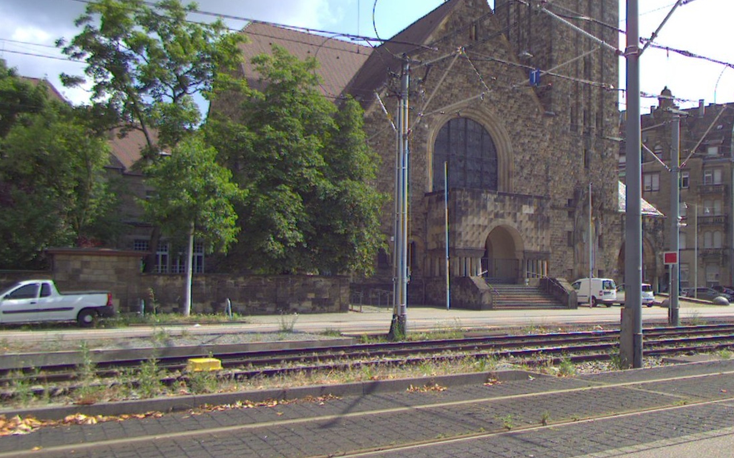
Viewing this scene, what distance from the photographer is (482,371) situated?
349 inches

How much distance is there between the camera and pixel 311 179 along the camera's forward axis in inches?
1233

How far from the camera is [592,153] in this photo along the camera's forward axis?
4842 cm

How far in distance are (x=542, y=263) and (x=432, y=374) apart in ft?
129

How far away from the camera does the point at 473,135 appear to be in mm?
44339

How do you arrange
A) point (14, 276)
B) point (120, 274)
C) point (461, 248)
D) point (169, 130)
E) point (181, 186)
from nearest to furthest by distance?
point (181, 186) < point (14, 276) < point (120, 274) < point (169, 130) < point (461, 248)

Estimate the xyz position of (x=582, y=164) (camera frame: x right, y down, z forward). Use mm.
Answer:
(16253, -4690, 47834)

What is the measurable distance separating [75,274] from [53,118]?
6803 mm

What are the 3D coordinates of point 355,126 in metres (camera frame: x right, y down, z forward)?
(-0.50, -4.96, 33.43)

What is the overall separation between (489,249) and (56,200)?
25.4 meters

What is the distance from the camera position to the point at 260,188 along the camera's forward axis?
29.2 metres

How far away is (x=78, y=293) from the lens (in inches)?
902

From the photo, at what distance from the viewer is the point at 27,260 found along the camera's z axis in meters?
27.9

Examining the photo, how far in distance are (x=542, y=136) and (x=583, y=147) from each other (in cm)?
426

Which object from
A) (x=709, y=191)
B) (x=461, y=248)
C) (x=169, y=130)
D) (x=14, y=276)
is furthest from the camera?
(x=709, y=191)

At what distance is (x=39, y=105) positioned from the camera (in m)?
34.0

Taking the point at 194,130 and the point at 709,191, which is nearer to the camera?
the point at 194,130

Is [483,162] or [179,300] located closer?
[179,300]

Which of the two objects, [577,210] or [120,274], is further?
[577,210]

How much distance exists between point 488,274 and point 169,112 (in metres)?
22.0

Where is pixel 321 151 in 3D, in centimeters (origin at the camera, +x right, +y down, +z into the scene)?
(-212, -364, 3251)

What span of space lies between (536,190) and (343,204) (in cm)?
1941

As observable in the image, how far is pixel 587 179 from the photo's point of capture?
47999 mm
